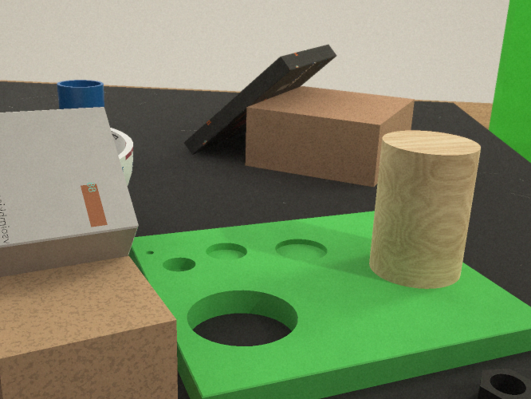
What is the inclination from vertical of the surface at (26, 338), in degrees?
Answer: About 90°.
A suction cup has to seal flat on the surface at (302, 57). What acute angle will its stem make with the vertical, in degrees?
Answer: About 47°.
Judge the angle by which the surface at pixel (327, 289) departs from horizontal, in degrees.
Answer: About 0°.
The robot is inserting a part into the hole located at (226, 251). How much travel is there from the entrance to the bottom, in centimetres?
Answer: About 0.4 cm.
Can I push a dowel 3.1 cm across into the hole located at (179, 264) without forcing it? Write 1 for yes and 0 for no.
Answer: 0
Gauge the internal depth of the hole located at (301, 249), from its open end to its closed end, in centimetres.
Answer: About 0.3 cm.
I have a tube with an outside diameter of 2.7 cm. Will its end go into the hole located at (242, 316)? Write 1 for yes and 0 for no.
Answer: 1
